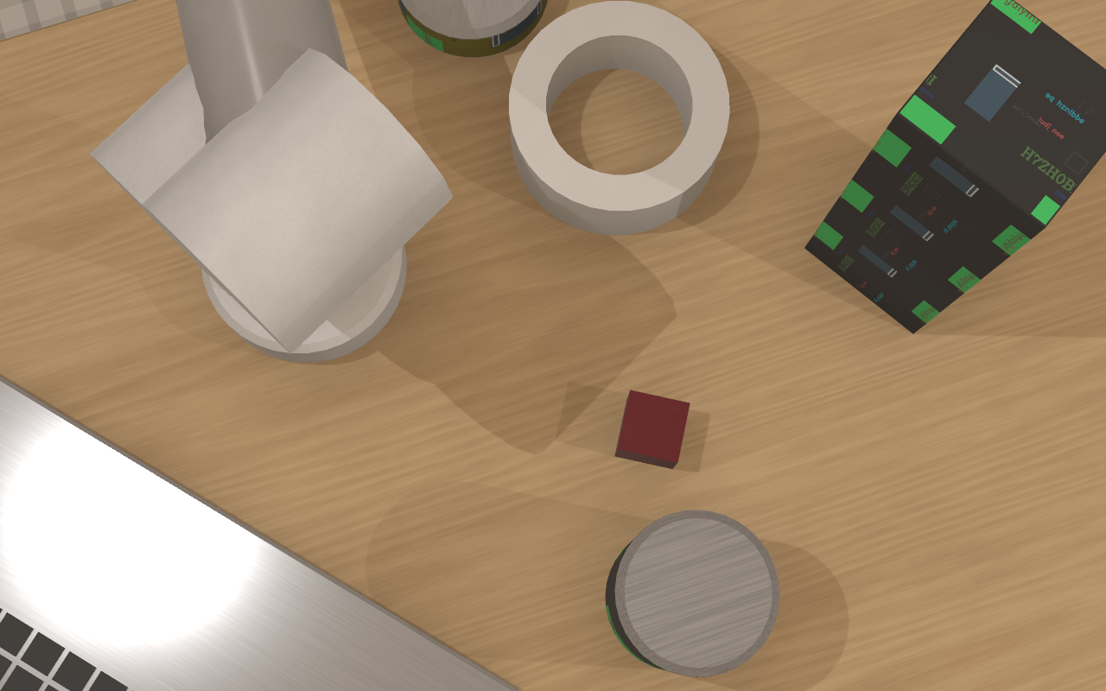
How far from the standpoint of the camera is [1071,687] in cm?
77.9

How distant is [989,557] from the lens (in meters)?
0.791

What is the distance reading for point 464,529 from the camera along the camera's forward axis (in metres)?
0.791

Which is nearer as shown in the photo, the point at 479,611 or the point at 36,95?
the point at 479,611

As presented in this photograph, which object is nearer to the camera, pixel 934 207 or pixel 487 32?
pixel 934 207

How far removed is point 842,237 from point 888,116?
0.351ft

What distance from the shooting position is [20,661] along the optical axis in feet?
2.509

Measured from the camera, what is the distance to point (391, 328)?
811 millimetres

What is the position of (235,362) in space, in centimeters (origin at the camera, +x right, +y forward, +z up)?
(-16.9, 80.7, -0.9)

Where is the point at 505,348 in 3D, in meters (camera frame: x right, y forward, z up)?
(-0.026, 0.809, -0.002)

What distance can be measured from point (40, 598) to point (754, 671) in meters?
0.366

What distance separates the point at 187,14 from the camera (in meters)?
0.602

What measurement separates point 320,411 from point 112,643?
0.515 feet

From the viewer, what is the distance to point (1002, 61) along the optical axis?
0.612 m

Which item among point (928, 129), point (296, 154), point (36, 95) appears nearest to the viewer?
point (296, 154)

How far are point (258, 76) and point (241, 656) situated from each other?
32.7cm

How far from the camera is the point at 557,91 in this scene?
2.717 feet
